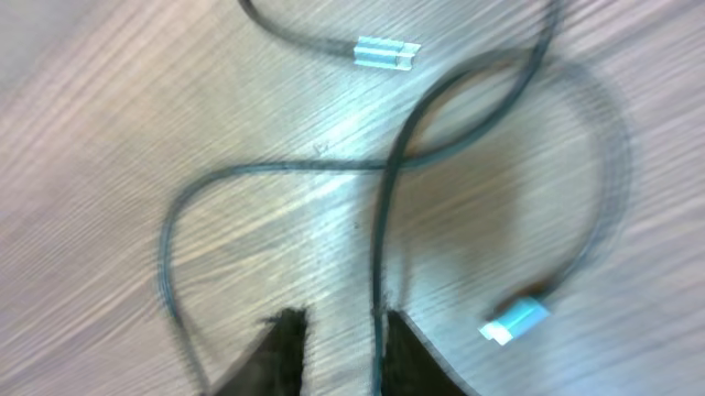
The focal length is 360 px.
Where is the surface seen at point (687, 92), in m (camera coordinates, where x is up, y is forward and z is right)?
(0.044, 0.152, 0.145)

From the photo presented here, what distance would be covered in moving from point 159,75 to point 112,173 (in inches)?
2.68

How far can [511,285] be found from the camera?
0.178 metres

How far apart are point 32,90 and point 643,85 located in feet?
1.101

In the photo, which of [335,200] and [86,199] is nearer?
[335,200]

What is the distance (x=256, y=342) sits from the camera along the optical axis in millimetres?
213

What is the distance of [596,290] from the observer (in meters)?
0.170

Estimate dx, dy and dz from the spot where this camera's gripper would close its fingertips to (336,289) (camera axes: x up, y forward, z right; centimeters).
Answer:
(-1.7, 10.3, -0.7)

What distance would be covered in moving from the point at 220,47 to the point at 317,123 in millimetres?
68

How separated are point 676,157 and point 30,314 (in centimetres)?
39.1

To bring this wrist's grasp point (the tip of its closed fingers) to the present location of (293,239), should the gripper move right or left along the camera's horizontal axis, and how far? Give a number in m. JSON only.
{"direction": "left", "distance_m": 0.031}

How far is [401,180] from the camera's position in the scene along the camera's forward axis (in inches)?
7.17

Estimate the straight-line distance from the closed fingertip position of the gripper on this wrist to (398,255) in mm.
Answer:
97

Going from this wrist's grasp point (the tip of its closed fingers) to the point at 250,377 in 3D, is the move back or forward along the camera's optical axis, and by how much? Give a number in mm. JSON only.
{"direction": "back", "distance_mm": 36}

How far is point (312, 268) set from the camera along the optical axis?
19.9cm

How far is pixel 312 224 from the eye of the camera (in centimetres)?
19.5

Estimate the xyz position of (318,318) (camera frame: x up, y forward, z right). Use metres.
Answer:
(-0.069, 0.202, -0.017)

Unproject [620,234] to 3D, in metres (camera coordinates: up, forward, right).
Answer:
(-0.018, 0.164, 0.126)

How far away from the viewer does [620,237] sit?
0.540 feet

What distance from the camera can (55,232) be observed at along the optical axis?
234mm

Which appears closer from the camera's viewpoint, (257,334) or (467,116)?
(467,116)

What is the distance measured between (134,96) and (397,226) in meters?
0.169

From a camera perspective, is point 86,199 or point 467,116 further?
point 86,199

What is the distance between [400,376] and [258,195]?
14.4 centimetres

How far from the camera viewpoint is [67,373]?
0.249 metres
